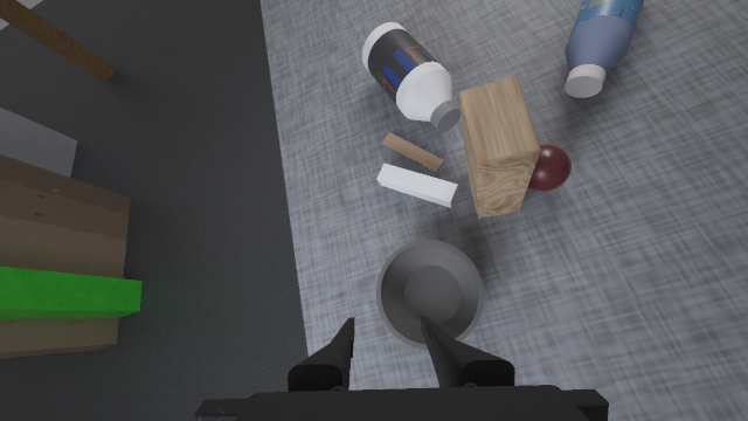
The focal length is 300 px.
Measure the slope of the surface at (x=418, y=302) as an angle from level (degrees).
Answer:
0
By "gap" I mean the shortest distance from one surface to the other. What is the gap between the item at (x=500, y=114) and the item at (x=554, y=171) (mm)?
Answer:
5
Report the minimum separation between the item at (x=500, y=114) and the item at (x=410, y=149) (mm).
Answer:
25
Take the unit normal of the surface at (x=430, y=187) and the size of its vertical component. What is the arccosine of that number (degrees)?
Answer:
1
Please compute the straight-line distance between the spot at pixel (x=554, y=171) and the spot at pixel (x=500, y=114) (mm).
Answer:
97
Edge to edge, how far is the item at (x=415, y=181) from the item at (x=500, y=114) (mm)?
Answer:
13
